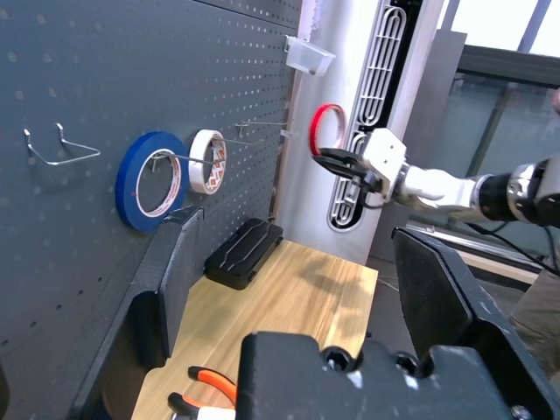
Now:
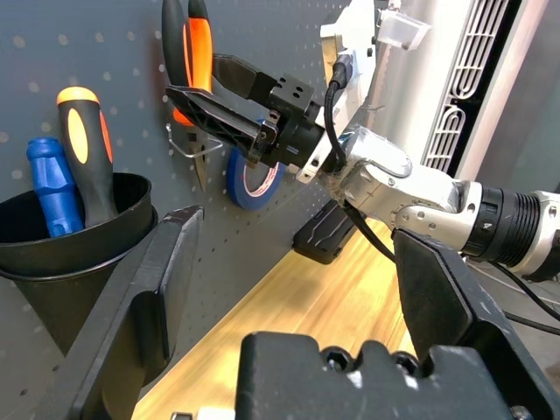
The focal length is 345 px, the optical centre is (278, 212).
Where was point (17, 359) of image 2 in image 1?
out of view
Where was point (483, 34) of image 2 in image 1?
[382, 68]
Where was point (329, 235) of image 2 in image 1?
[243, 259]
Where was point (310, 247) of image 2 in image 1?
[222, 272]
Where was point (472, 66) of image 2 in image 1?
[374, 97]
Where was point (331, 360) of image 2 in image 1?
on the gripper
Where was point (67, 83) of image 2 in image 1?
out of view
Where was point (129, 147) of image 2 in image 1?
out of view
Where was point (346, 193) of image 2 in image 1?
moved
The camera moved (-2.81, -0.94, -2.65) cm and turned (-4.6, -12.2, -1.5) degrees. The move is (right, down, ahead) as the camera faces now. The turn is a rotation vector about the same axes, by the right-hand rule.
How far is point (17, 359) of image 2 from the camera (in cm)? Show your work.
Match in image 1: out of view, so can't triangulate
Depth by eye ≈ 24.6 cm
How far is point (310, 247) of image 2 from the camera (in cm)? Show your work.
Match in image 1: (222, 272)
Lens distortion: small
Corrected for the turn = (222, 272) rotated by (4.6, 12.2, 1.5) degrees = (295, 243)
Disparity in x = 295 − 310 = -15 px
Pixels from centre = 295 − 278 = 17 px
Depth = (focal length × move right − pixels from centre × move ahead) ÷ disparity = (345 × (-2.81) − 17 × (-2.65)) ÷ (-15) = (-969.45 − (-45.05)) ÷ (-15) = -924.4 ÷ (-15) = 61.6 cm
